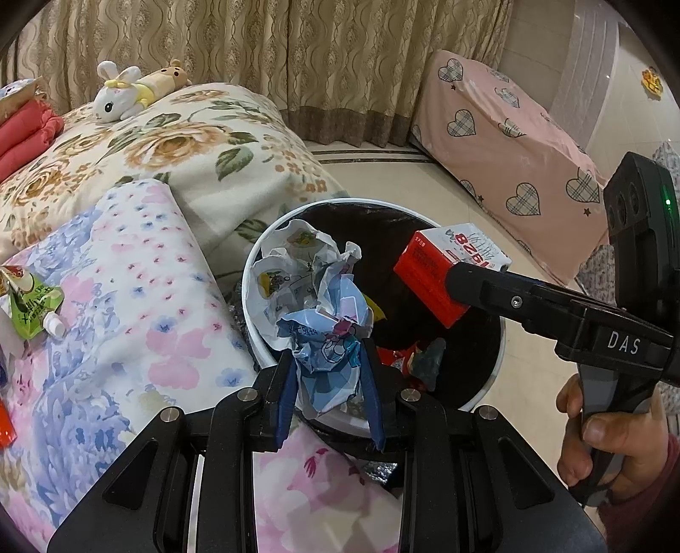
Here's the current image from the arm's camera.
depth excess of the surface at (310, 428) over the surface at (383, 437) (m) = 0.078
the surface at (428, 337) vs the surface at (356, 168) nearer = surface at (428, 337)
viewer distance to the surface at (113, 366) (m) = 0.136
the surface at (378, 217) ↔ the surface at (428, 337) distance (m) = 0.133
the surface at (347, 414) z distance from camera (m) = 0.118
